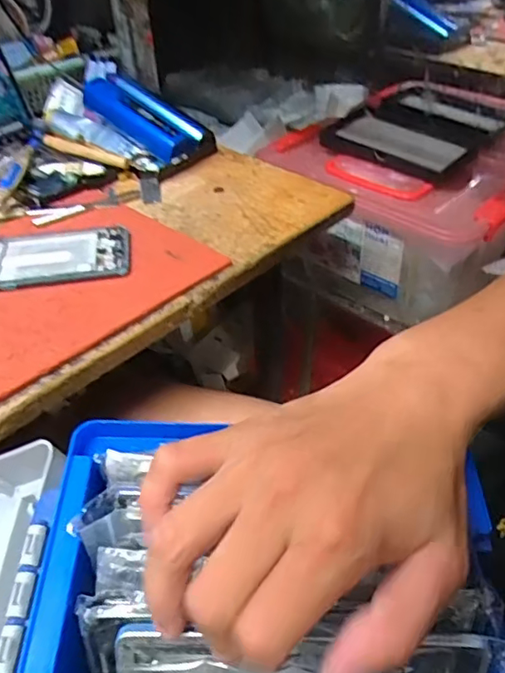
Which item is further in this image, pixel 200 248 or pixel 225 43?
pixel 225 43

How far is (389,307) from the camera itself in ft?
2.23

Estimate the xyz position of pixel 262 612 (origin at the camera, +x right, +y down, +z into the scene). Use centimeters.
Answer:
(0.4, 9.5, 18.5)

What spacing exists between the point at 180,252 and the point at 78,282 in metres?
0.09

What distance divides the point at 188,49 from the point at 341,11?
1.113 feet

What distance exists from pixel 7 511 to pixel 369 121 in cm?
60.6

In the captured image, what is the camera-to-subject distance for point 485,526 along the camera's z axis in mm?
280

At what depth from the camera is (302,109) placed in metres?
0.95

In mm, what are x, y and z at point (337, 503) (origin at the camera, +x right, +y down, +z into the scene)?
(30, 58, 189)

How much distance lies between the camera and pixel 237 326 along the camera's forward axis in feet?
3.51

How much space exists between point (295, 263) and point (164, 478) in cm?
53.3

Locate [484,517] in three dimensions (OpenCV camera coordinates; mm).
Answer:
(124, 97, 283)

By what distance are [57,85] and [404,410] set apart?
595 mm

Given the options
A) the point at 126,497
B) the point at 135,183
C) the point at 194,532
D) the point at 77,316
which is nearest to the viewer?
the point at 194,532

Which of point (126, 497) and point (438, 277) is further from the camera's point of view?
point (438, 277)

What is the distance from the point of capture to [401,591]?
7.56 inches

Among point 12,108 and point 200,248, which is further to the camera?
point 12,108

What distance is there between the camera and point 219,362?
3.429 feet

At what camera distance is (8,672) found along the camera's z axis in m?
0.23

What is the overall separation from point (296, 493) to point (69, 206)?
43.5 cm

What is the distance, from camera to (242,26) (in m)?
1.00

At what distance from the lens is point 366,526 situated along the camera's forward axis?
186 mm

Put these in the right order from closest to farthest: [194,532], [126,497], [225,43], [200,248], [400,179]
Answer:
[194,532]
[126,497]
[200,248]
[400,179]
[225,43]
